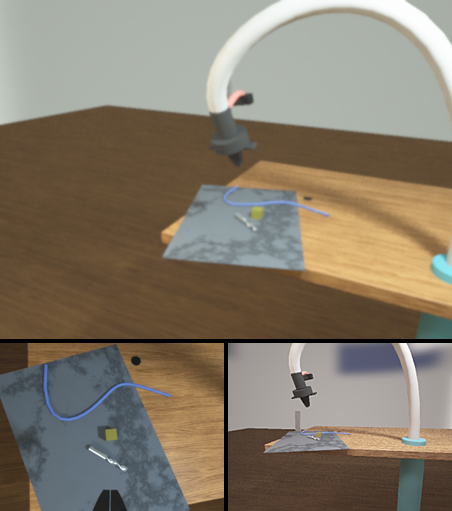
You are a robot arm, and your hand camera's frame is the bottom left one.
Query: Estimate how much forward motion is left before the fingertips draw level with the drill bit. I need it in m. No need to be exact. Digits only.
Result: 0.14
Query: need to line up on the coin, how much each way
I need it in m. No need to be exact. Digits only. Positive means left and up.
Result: -0.06, +0.18
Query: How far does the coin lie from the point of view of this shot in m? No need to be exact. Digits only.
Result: 0.32
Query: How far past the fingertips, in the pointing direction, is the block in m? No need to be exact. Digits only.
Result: 0.15
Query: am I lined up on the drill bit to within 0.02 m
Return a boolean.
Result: False
